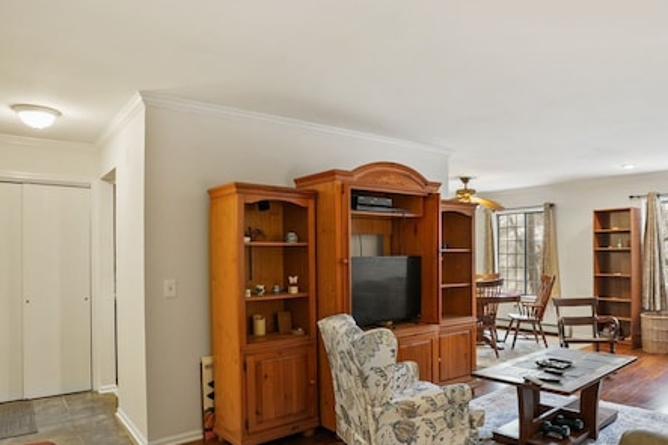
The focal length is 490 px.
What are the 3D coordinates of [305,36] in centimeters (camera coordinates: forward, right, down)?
(261, -14, -95)

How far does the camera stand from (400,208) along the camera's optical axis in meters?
4.53

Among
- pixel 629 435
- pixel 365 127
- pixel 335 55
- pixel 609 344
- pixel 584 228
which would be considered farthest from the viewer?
pixel 584 228

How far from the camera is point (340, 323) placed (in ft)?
9.76

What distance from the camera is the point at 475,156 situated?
576cm

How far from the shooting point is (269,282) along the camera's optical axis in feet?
13.3

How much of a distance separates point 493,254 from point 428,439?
678 cm

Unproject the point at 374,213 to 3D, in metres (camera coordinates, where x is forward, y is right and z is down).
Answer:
(4.07, 0.35, -0.07)

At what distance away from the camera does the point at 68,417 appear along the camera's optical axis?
14.5 feet

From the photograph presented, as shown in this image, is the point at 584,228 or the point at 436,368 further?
the point at 584,228

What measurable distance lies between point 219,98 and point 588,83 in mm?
2574

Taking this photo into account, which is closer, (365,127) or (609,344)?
(365,127)

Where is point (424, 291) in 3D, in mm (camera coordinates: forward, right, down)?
(4422, 832, 634)

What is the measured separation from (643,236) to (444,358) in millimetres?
4314

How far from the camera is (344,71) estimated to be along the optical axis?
309 cm

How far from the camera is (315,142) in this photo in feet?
14.6

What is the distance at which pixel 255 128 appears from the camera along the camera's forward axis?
4139mm

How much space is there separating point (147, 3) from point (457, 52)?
1573 millimetres

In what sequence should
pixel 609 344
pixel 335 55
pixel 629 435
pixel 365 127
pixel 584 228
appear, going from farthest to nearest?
pixel 584 228 > pixel 609 344 > pixel 365 127 > pixel 335 55 > pixel 629 435

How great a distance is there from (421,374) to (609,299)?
4.41 metres

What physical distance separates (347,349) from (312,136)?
2220 millimetres

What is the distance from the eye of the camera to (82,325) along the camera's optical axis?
5248 mm

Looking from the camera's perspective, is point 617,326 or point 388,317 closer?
point 388,317
